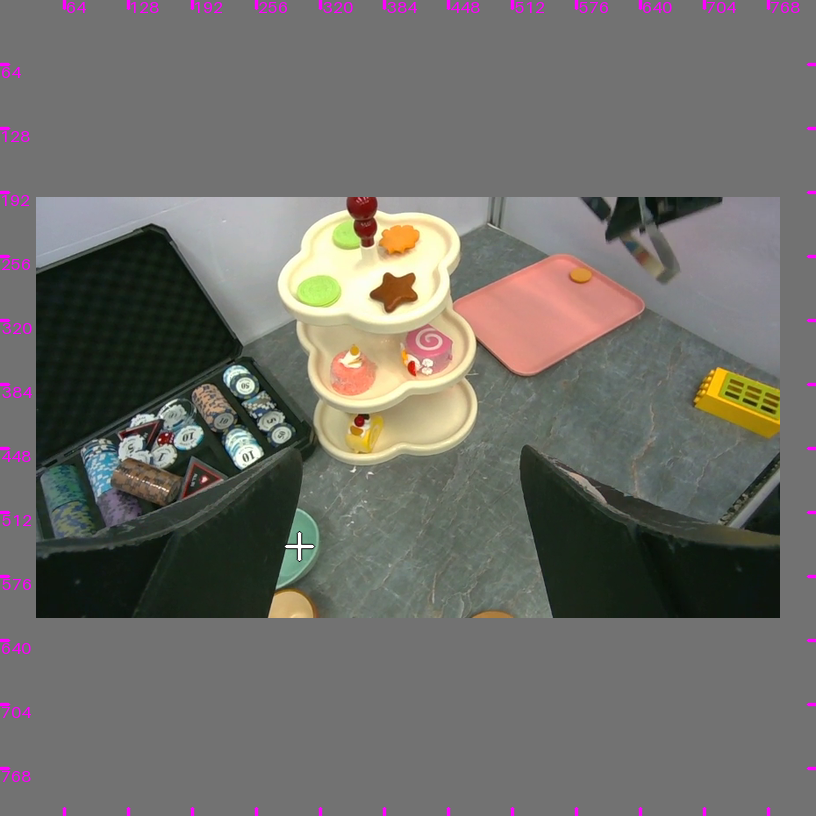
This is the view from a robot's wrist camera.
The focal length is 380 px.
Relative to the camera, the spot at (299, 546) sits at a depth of 46.6cm.
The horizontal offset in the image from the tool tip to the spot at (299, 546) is 13.9cm to the left.
